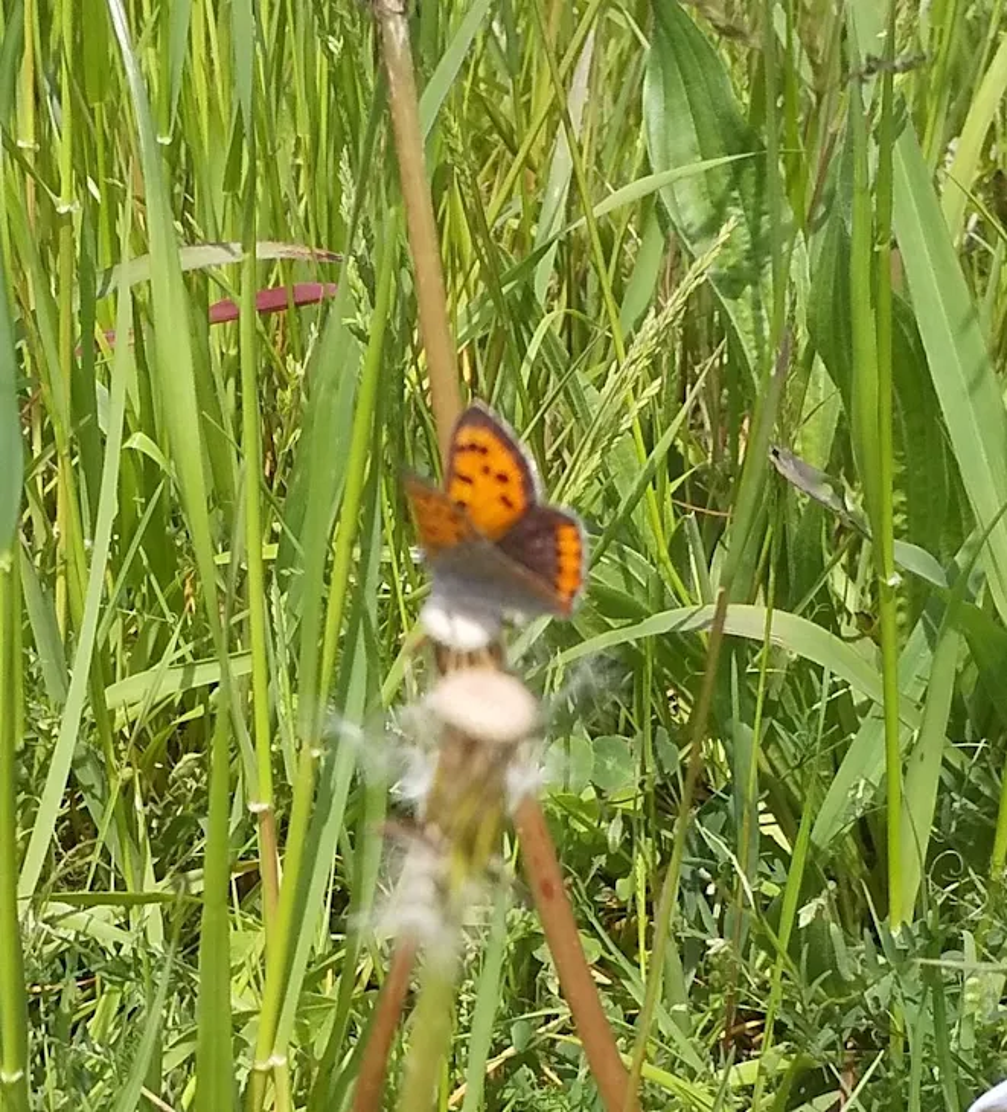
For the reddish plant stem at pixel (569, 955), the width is 0.3 cm.
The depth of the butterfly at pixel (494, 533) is 22.1 cm.
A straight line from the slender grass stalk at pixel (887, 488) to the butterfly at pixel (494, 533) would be 13.5 cm long.
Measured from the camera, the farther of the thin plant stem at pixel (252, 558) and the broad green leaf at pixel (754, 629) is the broad green leaf.
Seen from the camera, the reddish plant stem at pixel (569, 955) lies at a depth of 25.2 cm.
